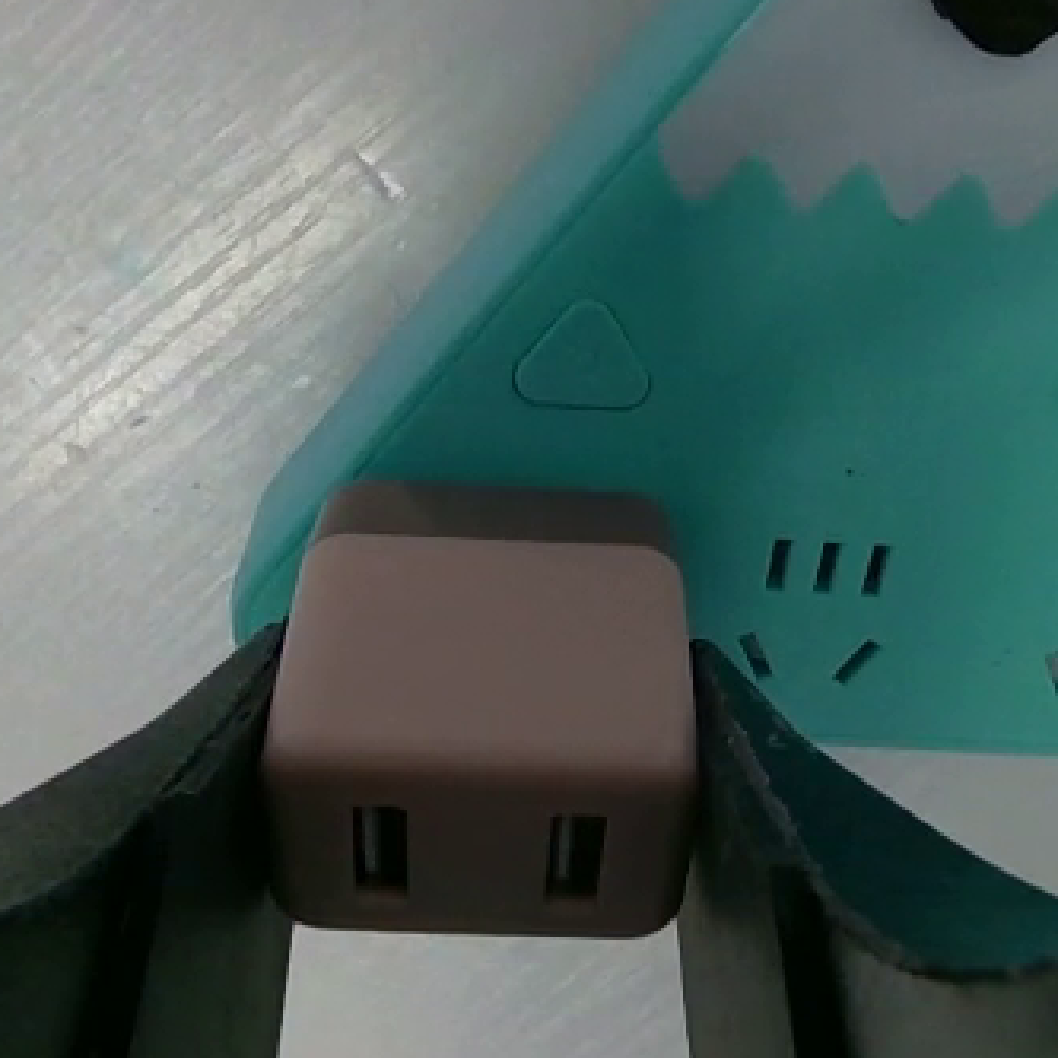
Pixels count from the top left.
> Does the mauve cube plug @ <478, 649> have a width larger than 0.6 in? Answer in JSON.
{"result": true}
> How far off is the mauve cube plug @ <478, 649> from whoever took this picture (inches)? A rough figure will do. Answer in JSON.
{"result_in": 5}
